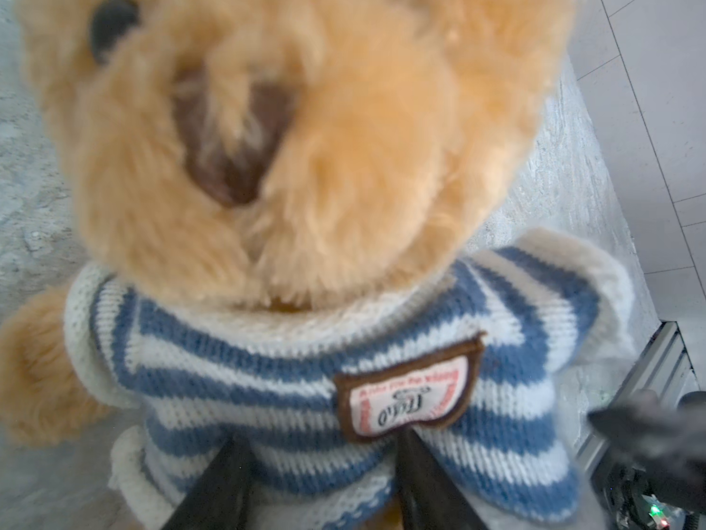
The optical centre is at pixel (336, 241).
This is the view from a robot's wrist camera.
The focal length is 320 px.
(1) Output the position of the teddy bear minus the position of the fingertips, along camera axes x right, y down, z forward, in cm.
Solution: (-0.4, -7.4, -4.1)
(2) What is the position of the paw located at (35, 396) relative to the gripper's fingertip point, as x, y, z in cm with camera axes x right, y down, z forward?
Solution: (-9.6, -0.9, 1.4)
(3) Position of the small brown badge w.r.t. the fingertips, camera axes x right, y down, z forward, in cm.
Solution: (2.3, -2.4, -2.2)
